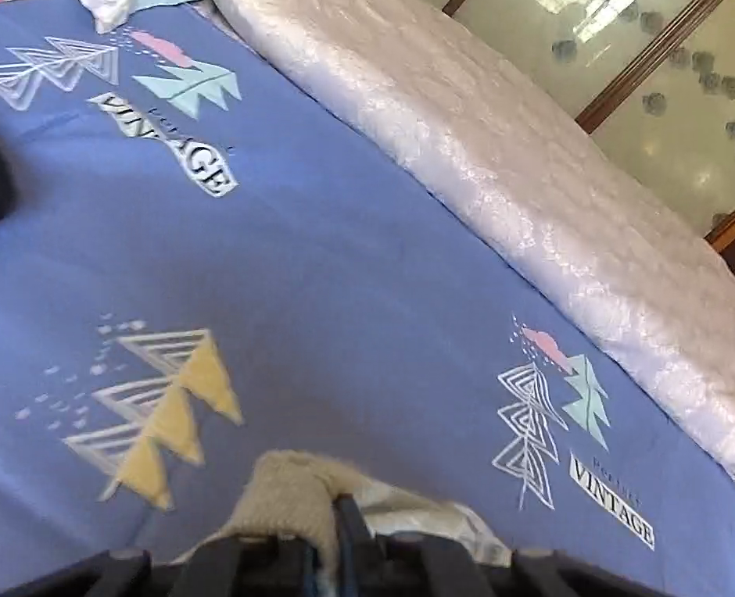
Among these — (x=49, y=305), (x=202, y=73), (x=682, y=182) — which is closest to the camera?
(x=49, y=305)

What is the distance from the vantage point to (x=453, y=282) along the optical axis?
66.2 centimetres

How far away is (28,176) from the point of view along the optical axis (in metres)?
0.376

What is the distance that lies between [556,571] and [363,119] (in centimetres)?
74.0

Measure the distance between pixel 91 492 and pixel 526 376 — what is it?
0.487m

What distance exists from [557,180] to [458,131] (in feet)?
0.844

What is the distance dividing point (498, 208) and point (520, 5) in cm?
142.6

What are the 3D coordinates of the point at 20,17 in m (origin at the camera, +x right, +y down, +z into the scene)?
(-0.362, -0.318, 0.495)

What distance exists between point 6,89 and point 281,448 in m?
0.388

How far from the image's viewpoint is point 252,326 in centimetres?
42.4

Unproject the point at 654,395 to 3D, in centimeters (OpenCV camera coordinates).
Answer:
(45.3, 14.0, 82.9)

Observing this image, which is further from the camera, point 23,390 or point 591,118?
point 591,118

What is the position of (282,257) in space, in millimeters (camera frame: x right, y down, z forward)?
(-72, -36, 499)

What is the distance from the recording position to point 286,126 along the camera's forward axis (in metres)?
0.662

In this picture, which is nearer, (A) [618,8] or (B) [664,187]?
(A) [618,8]

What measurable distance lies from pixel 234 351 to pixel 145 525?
0.149 metres

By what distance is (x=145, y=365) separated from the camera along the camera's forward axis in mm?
341

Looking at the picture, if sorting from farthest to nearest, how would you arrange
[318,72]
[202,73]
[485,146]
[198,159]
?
[485,146] → [318,72] → [202,73] → [198,159]

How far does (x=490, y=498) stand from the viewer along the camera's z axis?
0.463 meters

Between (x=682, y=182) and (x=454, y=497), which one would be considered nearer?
(x=454, y=497)

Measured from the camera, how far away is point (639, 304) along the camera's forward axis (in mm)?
822

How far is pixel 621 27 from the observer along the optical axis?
1765 millimetres

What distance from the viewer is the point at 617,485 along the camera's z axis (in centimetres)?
61.5
